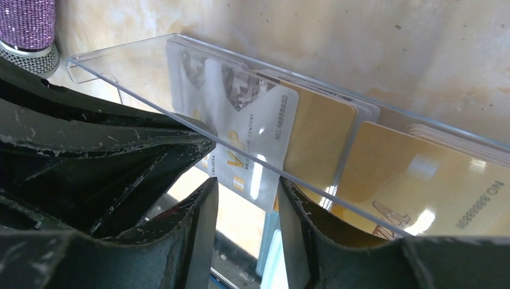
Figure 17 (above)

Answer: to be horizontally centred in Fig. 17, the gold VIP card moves left.
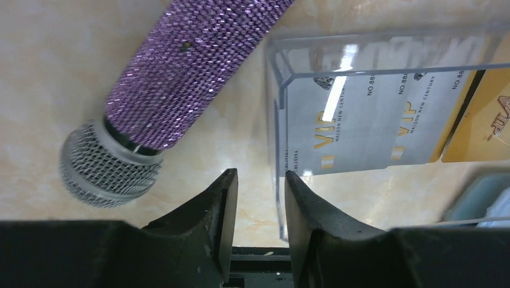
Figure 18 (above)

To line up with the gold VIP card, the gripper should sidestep right.
